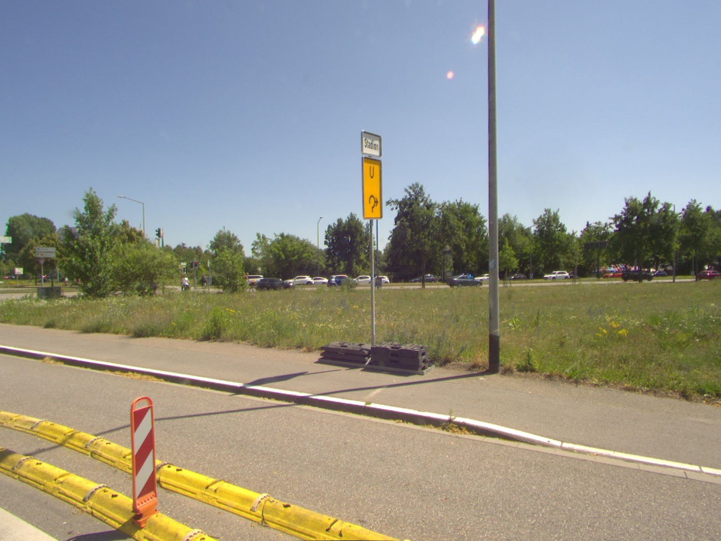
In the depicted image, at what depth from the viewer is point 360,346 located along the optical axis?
7.27m

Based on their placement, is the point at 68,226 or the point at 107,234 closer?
the point at 68,226

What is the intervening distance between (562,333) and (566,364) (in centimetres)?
312

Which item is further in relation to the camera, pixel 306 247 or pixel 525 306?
pixel 306 247

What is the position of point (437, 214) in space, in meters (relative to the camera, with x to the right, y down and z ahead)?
(8.04, -5.61, 46.95)

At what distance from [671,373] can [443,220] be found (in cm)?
4100

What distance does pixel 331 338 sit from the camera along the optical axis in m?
8.63

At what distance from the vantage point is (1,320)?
14501 mm

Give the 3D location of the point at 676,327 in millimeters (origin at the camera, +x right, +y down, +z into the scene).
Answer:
(6839, 1201, 9817)

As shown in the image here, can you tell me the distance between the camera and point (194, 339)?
982 cm

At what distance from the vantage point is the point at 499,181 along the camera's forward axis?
6531 millimetres

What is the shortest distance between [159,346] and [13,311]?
10053 millimetres

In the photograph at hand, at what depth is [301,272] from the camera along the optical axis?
74.2 m

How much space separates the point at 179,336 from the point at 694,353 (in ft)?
33.1

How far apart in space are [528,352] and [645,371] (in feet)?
4.75

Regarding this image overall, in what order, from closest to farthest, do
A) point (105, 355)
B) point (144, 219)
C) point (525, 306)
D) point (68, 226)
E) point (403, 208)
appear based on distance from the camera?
point (105, 355)
point (525, 306)
point (68, 226)
point (403, 208)
point (144, 219)

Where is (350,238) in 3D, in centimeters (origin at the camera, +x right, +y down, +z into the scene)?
(-173, -500, 7120)

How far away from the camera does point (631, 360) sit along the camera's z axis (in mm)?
6739

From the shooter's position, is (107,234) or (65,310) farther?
(107,234)

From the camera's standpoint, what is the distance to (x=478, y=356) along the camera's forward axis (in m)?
6.74

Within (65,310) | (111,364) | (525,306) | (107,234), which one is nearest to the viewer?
(111,364)

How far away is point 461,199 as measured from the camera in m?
74.6

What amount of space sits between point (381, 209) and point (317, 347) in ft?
9.31
